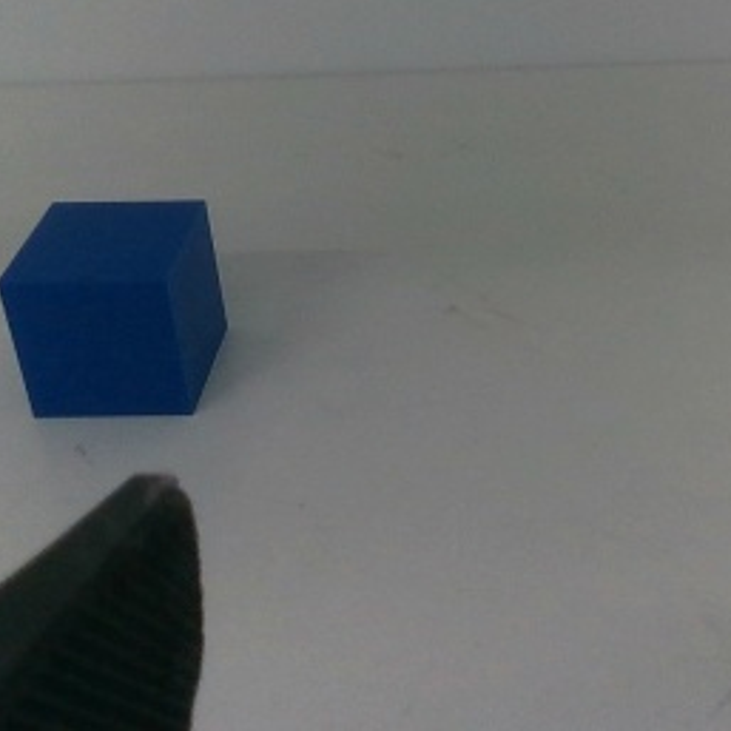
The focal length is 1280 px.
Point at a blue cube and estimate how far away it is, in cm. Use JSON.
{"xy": [115, 308], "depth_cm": 39.0}
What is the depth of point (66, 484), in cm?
38.5
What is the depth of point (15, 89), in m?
0.645
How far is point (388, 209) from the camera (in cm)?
52.6
